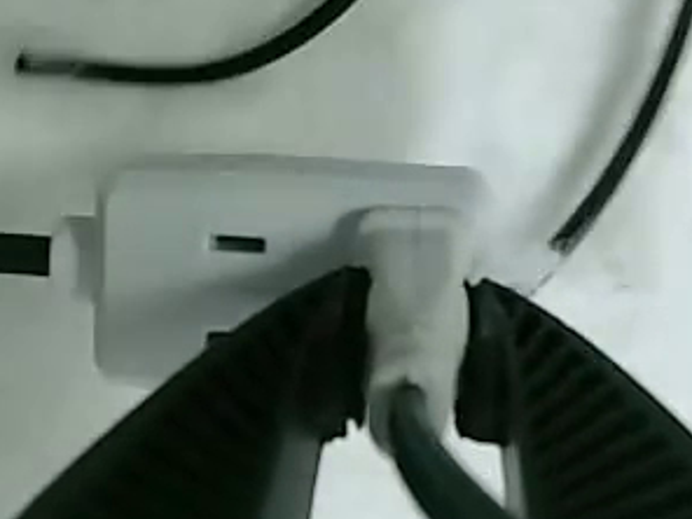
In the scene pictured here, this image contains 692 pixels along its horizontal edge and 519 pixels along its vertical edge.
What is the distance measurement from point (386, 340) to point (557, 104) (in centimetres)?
6.2

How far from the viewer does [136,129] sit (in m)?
0.17

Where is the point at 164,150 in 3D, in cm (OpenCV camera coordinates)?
(-2.9, -1.7, 17.1)

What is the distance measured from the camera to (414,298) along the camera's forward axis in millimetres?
129

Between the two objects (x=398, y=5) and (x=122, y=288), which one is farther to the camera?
(x=398, y=5)

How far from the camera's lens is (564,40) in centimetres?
16.6

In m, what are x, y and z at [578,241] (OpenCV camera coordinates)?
(0.038, -0.003, 0.172)

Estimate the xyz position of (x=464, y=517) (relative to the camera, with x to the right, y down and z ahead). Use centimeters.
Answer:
(1.0, 2.2, 9.3)

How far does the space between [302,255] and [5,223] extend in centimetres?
5.8

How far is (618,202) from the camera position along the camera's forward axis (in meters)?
0.17

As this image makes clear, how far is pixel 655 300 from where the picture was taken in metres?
0.17

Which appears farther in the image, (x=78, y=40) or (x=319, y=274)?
(x=78, y=40)

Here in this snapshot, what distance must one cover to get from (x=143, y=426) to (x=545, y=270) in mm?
85

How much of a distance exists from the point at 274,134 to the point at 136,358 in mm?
44

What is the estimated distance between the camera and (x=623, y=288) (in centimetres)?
17.4

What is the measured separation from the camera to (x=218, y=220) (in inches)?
5.51

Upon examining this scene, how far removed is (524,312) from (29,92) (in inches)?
3.47

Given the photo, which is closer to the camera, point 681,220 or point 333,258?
point 333,258

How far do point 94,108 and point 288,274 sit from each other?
0.163 ft

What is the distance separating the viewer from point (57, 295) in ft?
0.57

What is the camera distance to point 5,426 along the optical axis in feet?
0.59
